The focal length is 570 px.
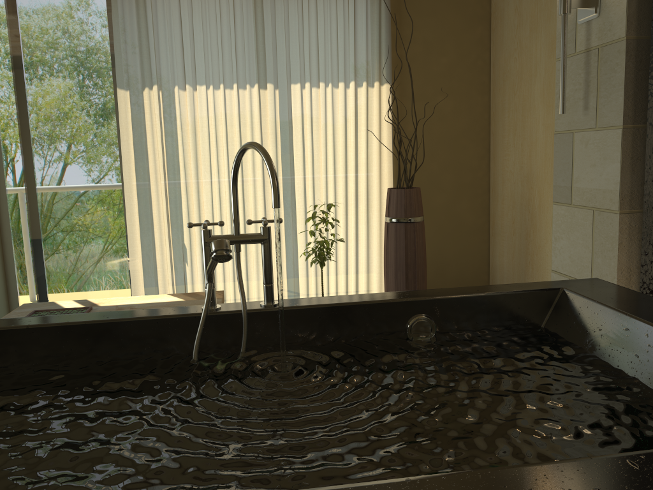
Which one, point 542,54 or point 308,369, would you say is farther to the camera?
point 542,54

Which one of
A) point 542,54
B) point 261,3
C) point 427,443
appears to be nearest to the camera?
point 427,443

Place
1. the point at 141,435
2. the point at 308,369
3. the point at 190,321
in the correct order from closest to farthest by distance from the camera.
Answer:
the point at 141,435
the point at 308,369
the point at 190,321

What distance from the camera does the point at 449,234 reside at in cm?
395

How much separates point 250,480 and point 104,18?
11.4 feet

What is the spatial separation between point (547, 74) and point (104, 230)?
2916mm

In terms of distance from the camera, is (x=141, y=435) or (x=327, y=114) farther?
(x=327, y=114)

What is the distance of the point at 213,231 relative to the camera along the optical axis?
3.69 meters

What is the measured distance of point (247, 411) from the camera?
1.19 meters

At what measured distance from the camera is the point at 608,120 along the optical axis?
2.11m

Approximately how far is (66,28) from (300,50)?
4.88 ft

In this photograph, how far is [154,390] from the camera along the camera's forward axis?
1.33 meters

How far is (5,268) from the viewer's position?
373cm

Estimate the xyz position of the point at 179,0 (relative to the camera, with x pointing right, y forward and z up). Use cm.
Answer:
(-90, 346, 144)

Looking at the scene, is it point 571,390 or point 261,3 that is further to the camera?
point 261,3

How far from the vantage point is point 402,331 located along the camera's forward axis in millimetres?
1642

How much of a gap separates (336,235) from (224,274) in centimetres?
78

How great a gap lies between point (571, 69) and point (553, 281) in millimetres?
1044

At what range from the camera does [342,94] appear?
145 inches

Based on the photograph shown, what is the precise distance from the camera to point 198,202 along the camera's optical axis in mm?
3653

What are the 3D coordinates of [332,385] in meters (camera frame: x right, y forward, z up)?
(0.01, 1.32, -0.35)

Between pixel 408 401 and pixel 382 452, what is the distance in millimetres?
222

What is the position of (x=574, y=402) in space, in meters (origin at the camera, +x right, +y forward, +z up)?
(0.52, 1.18, -0.35)
